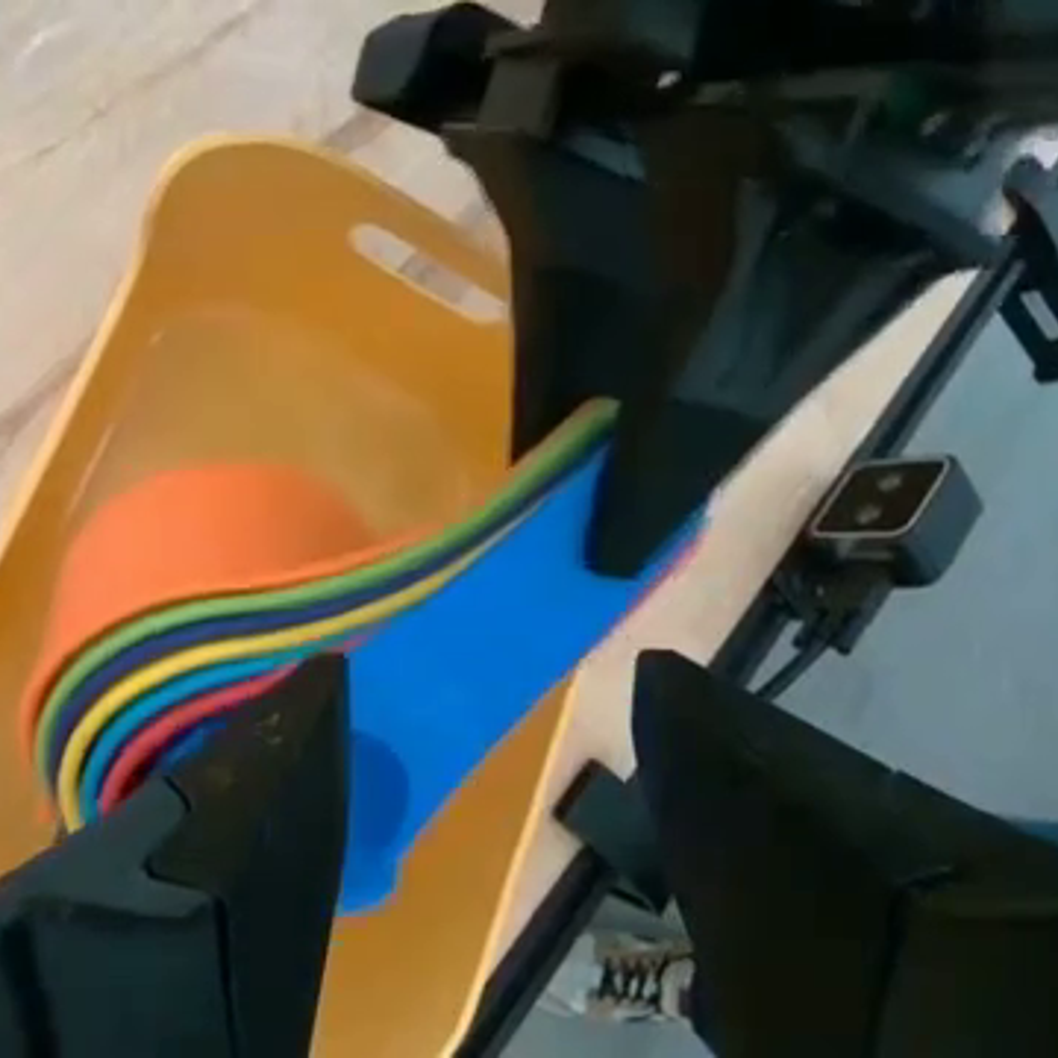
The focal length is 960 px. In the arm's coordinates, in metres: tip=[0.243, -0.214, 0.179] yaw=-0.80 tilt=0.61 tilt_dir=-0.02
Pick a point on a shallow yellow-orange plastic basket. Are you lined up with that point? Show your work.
Shallow yellow-orange plastic basket: at (171, 324)
Going straight down, the gripper lands at: (149, 641)
Error right in the picture ≈ 0.005 m
Error up in the picture ≈ 0.094 m
Picture right, in the arm's axes = (cos(yaw), sin(yaw)) = (cos(-0.80), sin(-0.80)) = (0.697, -0.717)
Picture up, in the arm's axes = (-sin(yaw), cos(yaw)) = (0.717, 0.697)
Move = error right × picture right + error up × picture up = 0.005 × (0.697, -0.717) + 0.094 × (0.717, 0.697) = (0.071, 0.062) m
Target = tip + move = (0.243, -0.214) + (0.071, 0.062) = (0.314, -0.152) m
Distance to move = √(0.071² + 0.062²) = 0.094 m
Lined up (within 0.02 m)? 0.094 ≥ 0.02, so no
